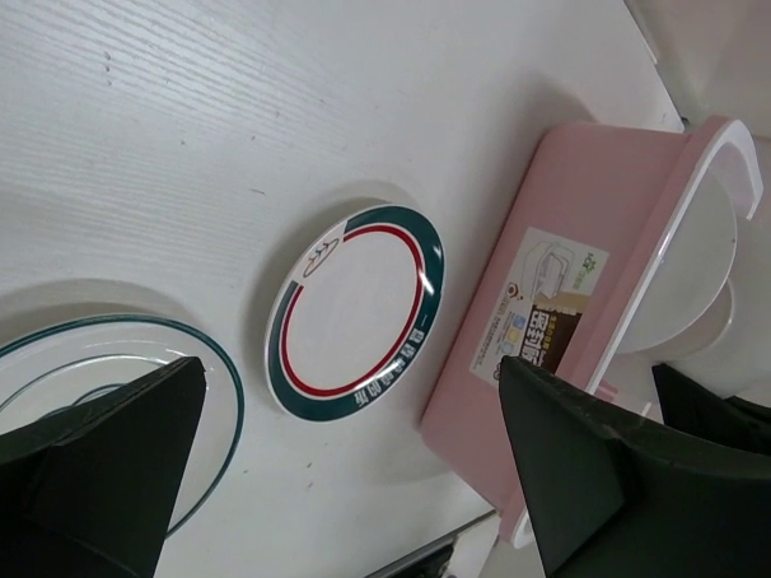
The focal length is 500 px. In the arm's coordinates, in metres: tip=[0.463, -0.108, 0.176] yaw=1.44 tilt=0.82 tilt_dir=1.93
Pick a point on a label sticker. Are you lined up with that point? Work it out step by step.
Label sticker: pixel (548, 287)
Going straight down, the gripper lands at: (141, 229)
Offset right in the picture: about 0.305 m
Offset up in the picture: about -0.117 m
Picture right, in the arm's axes = (cos(yaw), sin(yaw)) = (cos(1.44), sin(1.44)) = (0.130, 0.991)
Picture up, in the arm's axes = (-sin(yaw), cos(yaw)) = (-0.991, 0.130)
Move = offset right * picture right + offset up * picture up = 0.305 * (0.130, 0.991) + (-0.117) * (-0.991, 0.130) = (0.156, 0.287) m
New position = tip + move = (0.463, -0.108) + (0.156, 0.287) = (0.619, 0.179) m
Distance to move = sqrt(0.156^2 + 0.287^2) = 0.327 m
Lined up (within 0.02 m)? 0.327 >= 0.02, so no
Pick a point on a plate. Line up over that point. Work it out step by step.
Plate: pixel (356, 304)
Going straight down, the gripper lands at: (141, 229)
Offset right in the picture: about 0.140 m
Offset up in the picture: about -0.099 m
Picture right, in the arm's axes = (cos(yaw), sin(yaw)) = (cos(1.44), sin(1.44)) = (0.130, 0.991)
Picture up, in the arm's axes = (-sin(yaw), cos(yaw)) = (-0.991, 0.130)
Move = offset right * picture right + offset up * picture up = 0.140 * (0.130, 0.991) + (-0.099) * (-0.991, 0.130) = (0.116, 0.126) m
New position = tip + move = (0.463, -0.108) + (0.116, 0.126) = (0.579, 0.018) m
Distance to move = sqrt(0.116^2 + 0.126^2) = 0.171 m
Lined up already (within 0.02 m)? 0.171 >= 0.02, so no
